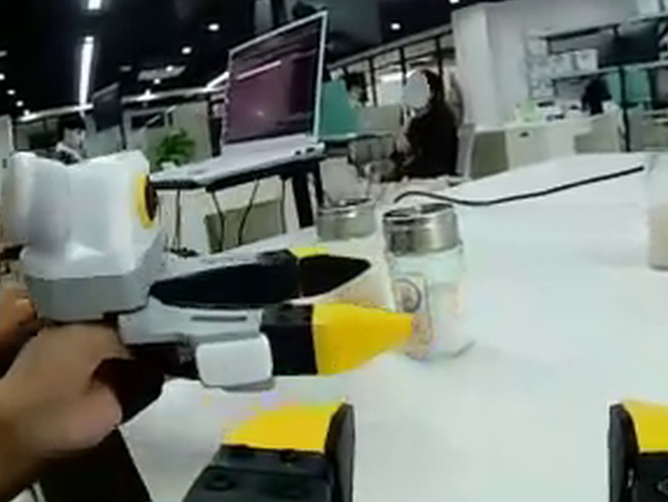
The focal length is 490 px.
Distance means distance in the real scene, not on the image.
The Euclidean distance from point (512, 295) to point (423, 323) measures 11.8 cm.
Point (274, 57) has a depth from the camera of 92.9 cm.
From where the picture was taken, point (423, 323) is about 28.3 cm away.
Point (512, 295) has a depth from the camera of 36.4 cm.
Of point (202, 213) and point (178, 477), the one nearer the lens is point (178, 477).
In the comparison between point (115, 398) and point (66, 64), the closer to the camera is point (115, 398).
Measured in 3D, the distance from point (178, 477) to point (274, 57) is 86.2 cm.
